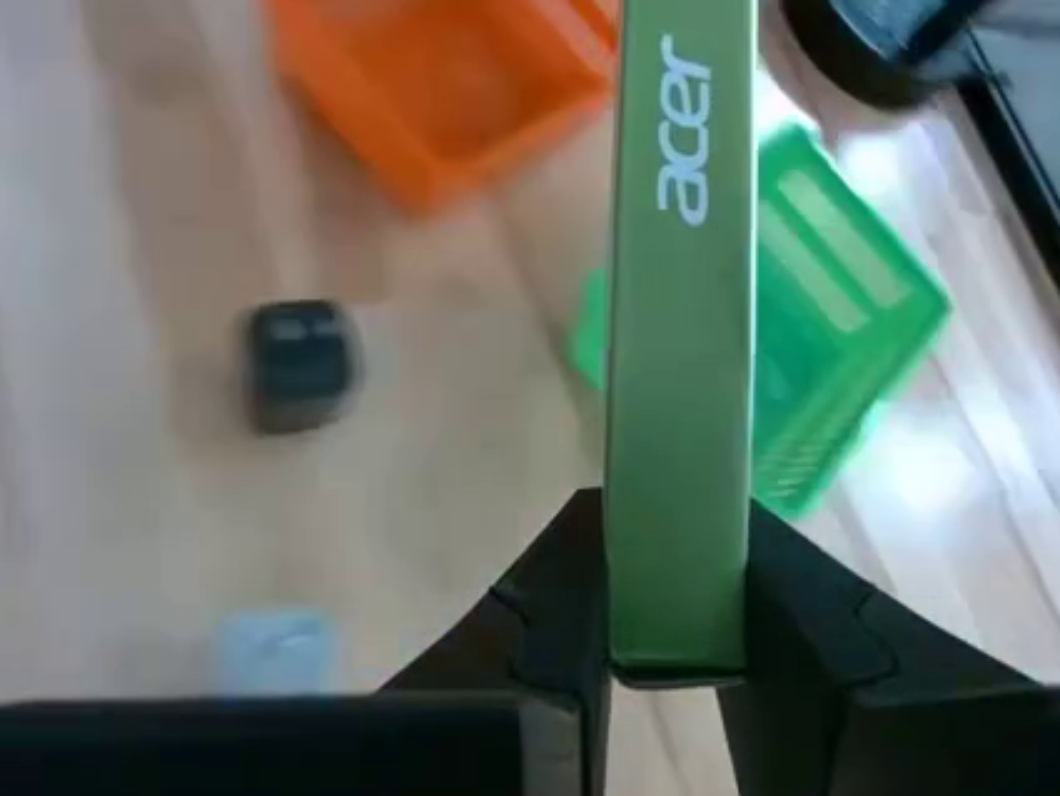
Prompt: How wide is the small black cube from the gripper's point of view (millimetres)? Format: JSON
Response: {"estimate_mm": 32}

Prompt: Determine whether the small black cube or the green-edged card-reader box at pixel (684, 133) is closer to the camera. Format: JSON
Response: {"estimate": "green-edged card-reader box"}

